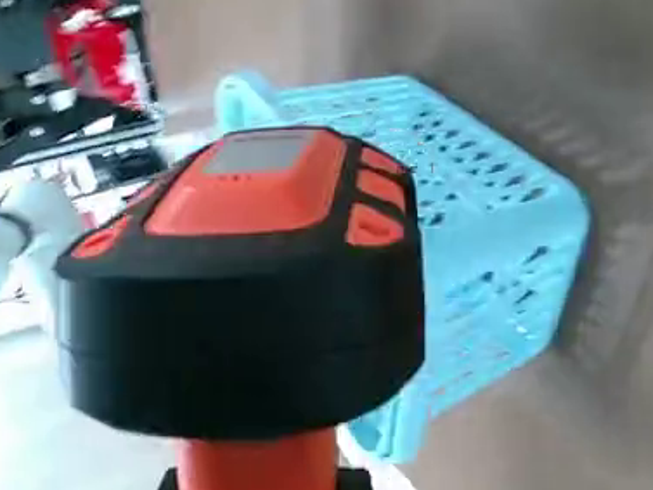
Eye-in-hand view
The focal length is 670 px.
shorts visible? No
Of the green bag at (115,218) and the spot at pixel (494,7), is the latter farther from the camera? No green bag in view, so I can't say.
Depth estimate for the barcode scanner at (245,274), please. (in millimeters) About 105 millimeters
